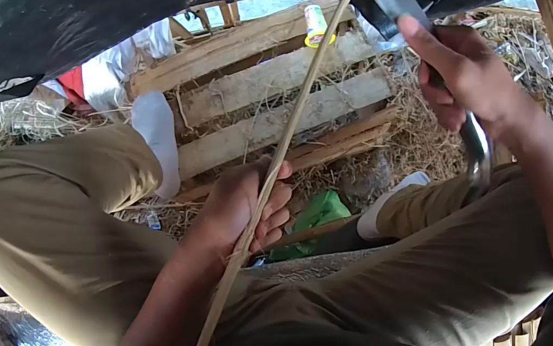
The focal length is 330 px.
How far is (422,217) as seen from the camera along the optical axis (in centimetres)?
55.7

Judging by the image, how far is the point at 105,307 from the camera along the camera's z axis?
12.66 inches

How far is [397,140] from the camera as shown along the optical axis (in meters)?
1.123

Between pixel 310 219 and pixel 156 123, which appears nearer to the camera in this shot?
pixel 156 123

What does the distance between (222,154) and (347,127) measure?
32.6 centimetres

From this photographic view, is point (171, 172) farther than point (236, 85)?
No

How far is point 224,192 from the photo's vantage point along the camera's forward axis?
1.035 feet

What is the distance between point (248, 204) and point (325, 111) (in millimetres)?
530

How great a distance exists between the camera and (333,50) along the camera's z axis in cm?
80.0

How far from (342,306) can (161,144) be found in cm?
51.6

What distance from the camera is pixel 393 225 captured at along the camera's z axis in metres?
0.638

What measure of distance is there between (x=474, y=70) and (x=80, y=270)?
420 millimetres

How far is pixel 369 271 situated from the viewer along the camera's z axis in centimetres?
43.4

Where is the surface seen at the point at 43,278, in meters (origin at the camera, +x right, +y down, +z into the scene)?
(-0.252, 0.112, 0.283)

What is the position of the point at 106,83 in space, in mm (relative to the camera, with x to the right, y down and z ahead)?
(-425, -226, 739)

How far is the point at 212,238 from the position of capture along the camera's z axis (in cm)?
30.2

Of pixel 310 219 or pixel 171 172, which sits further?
pixel 310 219

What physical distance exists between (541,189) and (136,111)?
2.634 ft

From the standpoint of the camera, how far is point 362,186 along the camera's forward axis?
1092 mm

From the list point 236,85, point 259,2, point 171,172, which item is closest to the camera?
point 171,172

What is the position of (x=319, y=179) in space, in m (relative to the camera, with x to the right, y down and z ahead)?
(0.141, 0.021, 1.088)

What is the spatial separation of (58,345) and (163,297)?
21.16 inches

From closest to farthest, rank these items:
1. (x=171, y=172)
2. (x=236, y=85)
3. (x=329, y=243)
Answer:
(x=171, y=172)
(x=236, y=85)
(x=329, y=243)
